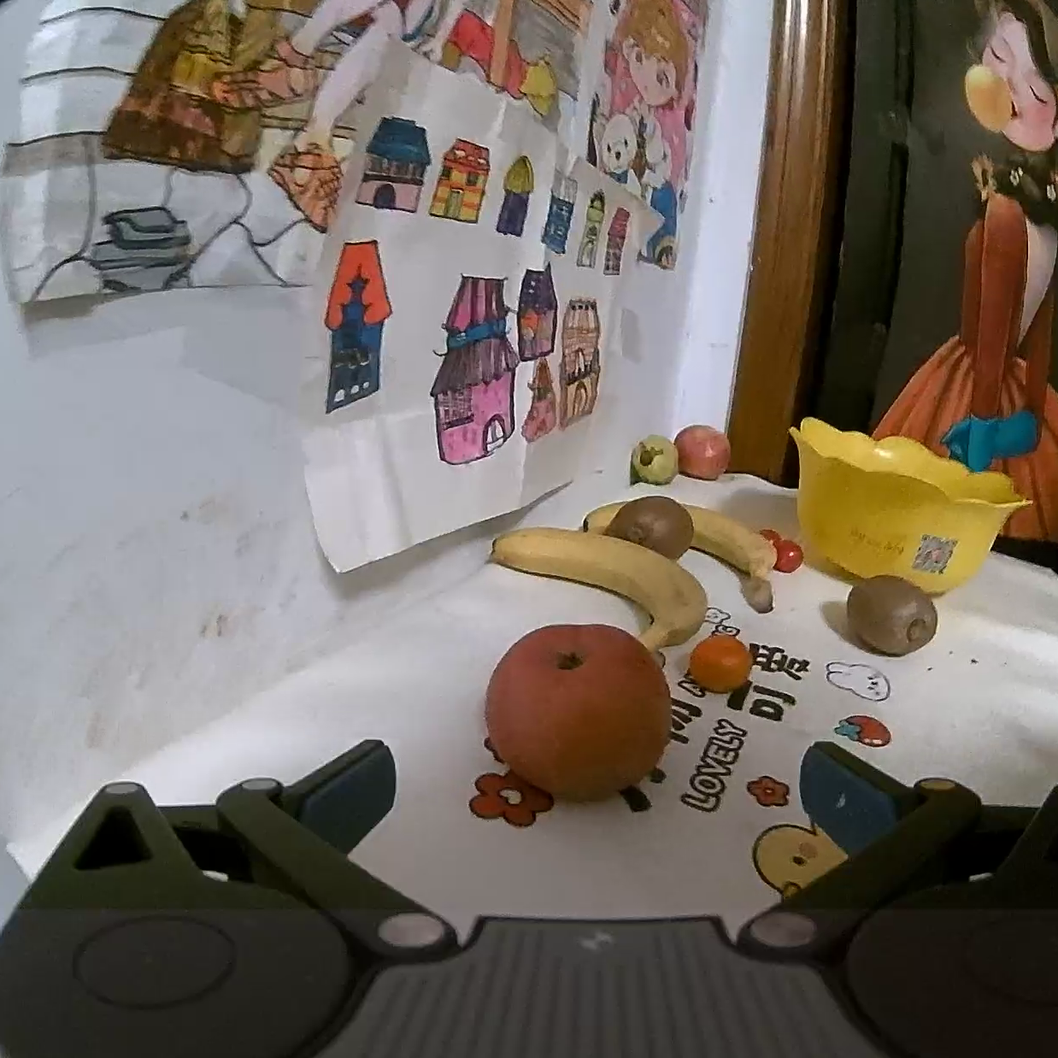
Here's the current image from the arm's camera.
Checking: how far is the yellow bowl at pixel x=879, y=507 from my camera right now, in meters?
About 0.417 m

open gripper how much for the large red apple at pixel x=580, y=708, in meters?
About 0.068 m

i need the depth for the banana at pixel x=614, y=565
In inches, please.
About 15.6 in

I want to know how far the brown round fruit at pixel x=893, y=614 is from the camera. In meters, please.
About 0.356 m

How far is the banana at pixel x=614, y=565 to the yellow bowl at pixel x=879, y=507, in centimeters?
About 19.7 cm

